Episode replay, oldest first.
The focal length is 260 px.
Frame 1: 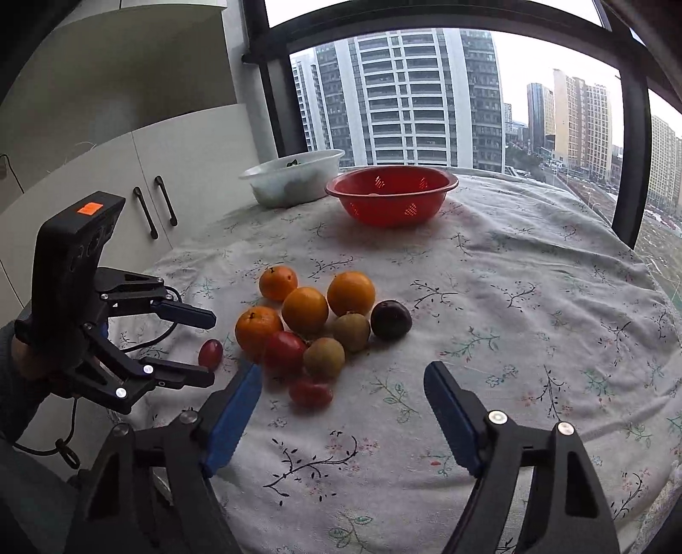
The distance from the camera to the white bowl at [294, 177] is 17 in.
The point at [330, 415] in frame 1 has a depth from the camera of 6 in.
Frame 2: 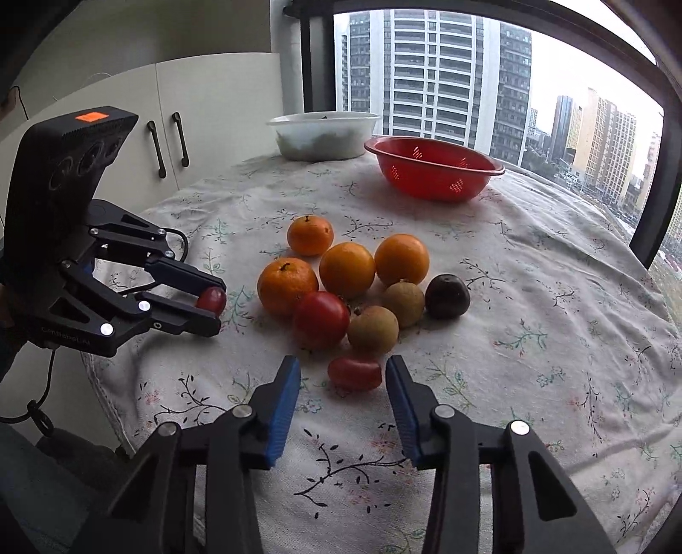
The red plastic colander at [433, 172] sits 10 in from the camera.
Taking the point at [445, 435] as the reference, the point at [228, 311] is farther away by 4 in.
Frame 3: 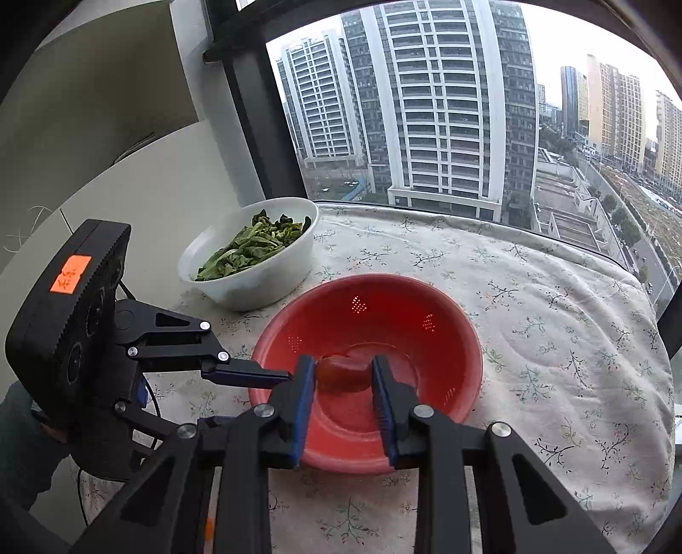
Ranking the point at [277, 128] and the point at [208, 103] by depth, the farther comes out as the point at [277, 128].
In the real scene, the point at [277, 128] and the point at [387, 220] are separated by 16 in, point to point.
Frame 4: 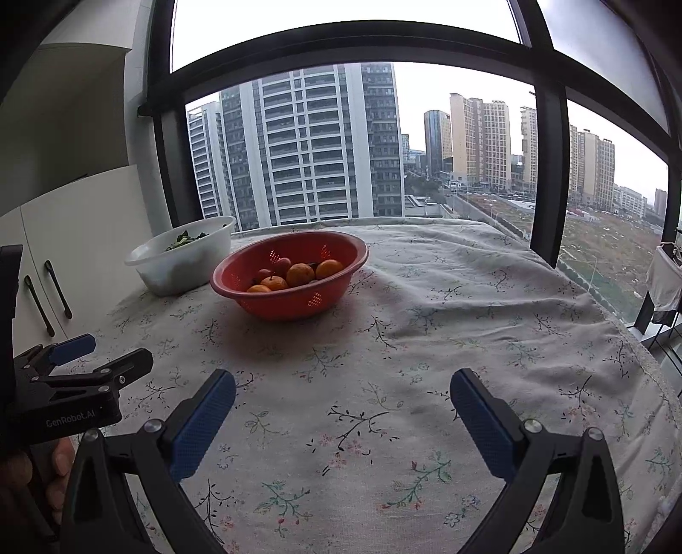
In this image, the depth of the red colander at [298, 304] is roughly 10 in.
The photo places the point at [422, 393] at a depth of 7 in.
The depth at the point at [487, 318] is 10 in.
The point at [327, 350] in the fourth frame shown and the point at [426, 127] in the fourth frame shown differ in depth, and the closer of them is the point at [327, 350] in the fourth frame shown.
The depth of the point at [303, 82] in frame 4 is 21 in.
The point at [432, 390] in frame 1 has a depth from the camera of 4 in.
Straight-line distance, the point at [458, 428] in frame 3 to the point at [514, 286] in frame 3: 12 in.
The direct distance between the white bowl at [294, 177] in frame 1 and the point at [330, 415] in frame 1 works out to 16 in.
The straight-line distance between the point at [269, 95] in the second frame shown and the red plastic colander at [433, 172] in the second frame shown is 24 in.
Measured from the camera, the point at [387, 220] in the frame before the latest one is 18 in away.
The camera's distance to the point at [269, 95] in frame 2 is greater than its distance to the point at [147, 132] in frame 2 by 9 in.
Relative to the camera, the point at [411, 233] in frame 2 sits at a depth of 10 in.
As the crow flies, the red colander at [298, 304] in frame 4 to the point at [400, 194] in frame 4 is 23 in.
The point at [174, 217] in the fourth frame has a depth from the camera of 25 in.
